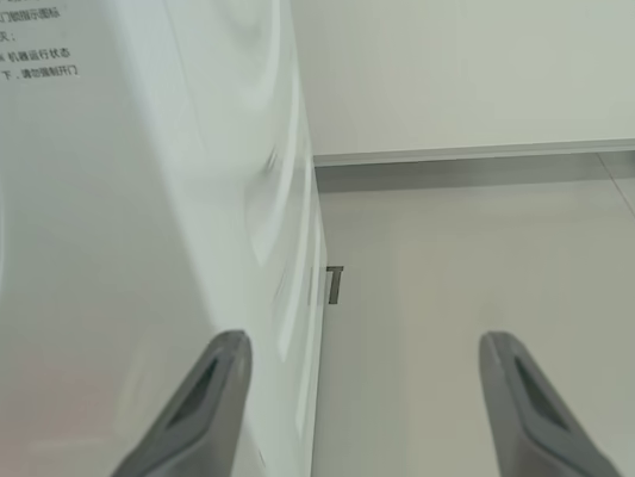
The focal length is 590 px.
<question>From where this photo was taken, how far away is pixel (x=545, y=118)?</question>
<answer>0.889m</answer>
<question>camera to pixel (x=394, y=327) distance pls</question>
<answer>0.725m</answer>
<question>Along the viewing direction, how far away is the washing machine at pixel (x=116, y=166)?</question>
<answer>0.256m</answer>
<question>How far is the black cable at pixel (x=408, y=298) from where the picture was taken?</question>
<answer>not found</answer>
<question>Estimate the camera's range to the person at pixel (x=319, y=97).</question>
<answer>person not found</answer>
